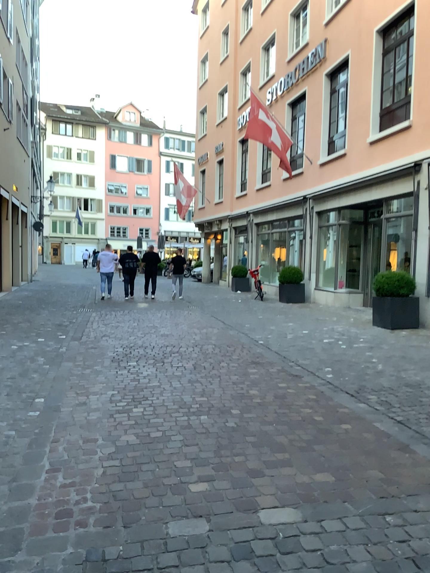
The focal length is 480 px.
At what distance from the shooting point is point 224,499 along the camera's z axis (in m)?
2.52

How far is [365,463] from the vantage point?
3.00m

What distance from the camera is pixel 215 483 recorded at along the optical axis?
2693 mm

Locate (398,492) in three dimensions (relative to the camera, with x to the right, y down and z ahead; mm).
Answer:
(1017, 1170, 2629)

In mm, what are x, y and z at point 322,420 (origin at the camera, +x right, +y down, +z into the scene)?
(865, 1122, 3805)

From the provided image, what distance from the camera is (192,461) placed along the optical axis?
2988 mm

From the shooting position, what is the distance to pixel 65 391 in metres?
4.54

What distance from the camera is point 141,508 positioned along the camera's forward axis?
2447 millimetres

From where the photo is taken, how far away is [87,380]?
493 centimetres

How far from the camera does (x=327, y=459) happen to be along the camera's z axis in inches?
120

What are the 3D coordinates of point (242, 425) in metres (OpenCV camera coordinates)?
(0.21, 1.11, 3.64)

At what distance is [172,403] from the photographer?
166 inches

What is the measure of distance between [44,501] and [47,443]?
821mm

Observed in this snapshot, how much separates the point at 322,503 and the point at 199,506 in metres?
0.64

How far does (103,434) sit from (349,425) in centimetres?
188
